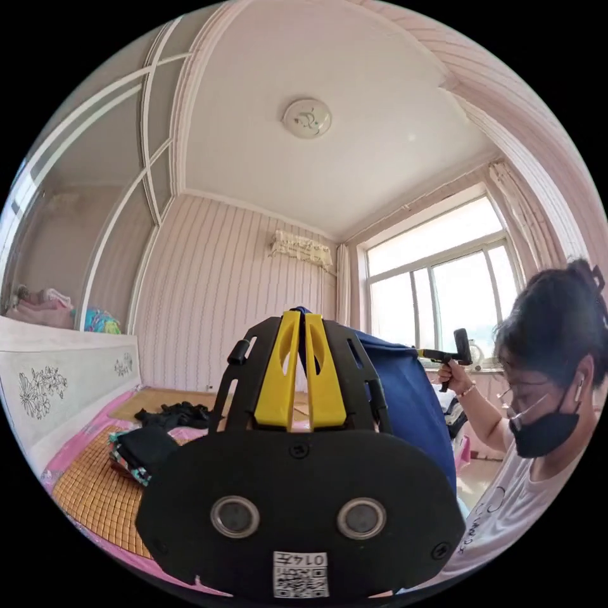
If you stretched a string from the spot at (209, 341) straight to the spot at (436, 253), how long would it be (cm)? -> 315.4 centimetres
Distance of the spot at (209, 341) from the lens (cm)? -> 195.9 centimetres
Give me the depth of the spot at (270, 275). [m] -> 2.459 metres
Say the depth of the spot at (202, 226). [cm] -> 205.2 centimetres
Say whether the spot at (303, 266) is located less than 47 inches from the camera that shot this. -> no
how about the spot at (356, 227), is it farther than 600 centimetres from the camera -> no
